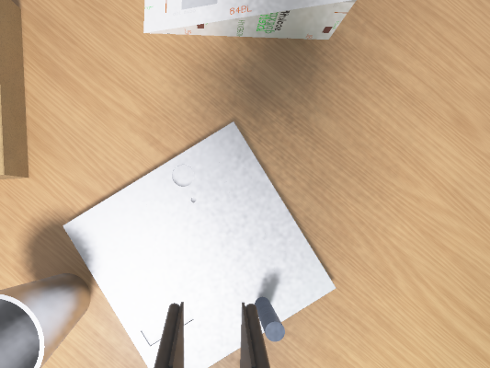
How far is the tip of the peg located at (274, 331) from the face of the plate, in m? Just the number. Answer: 0.066
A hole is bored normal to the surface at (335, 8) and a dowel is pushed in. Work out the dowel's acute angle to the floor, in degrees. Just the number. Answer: 0
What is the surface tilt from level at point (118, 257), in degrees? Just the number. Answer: 0
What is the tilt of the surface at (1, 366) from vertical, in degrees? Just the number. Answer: 5
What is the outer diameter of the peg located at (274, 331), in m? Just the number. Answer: 0.015
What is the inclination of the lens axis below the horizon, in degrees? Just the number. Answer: 84
